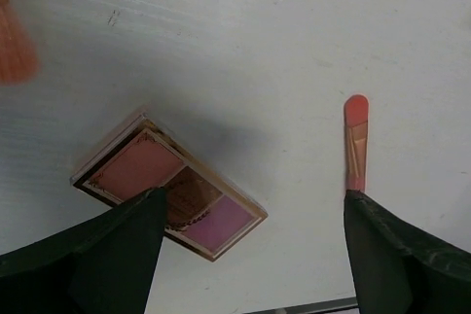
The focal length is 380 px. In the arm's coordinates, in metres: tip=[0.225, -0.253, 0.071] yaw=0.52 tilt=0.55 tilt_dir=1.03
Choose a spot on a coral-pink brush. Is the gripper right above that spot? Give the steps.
Coral-pink brush: pixel (0, 56)
Going straight down, the gripper lands at: (204, 128)
Gap right in the picture ≈ -0.070 m
Gap up in the picture ≈ 0.053 m
Picture right, in the arm's axes = (cos(yaw), sin(yaw)) = (cos(0.52), sin(0.52)) = (0.868, 0.497)
Picture up, in the arm's axes = (-sin(yaw), cos(yaw)) = (-0.497, 0.868)
Move = gap right × picture right + gap up × picture up = -0.070 × (0.868, 0.497) + 0.053 × (-0.497, 0.868) = (-0.087, 0.011) m
Goal = tip + move = (0.225, -0.253) + (-0.087, 0.011) = (0.138, -0.242) m
Length of the move = √((-0.087)² + 0.011²) = 0.088 m
Lined up (within 0.02 m)? 0.088 ≥ 0.02, so no
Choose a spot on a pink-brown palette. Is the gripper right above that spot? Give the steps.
Pink-brown palette: pixel (139, 158)
Going straight down, the gripper lands at: (204, 128)
Gap right in the picture ≈ -0.033 m
Gap up in the picture ≈ -0.004 m
Picture right, in the arm's axes = (cos(yaw), sin(yaw)) = (cos(0.52), sin(0.52)) = (0.868, 0.497)
Picture up, in the arm's axes = (-sin(yaw), cos(yaw)) = (-0.497, 0.868)
Move = gap right × picture right + gap up × picture up = -0.033 × (0.868, 0.497) + (-0.004) × (-0.497, 0.868) = (-0.027, -0.020) m
Goal = tip + move = (0.225, -0.253) + (-0.027, -0.020) = (0.198, -0.273) m
Length of the move = √((-0.027)² + (-0.020)²) = 0.034 m
Lined up (within 0.02 m)? 0.034 ≥ 0.02, so no
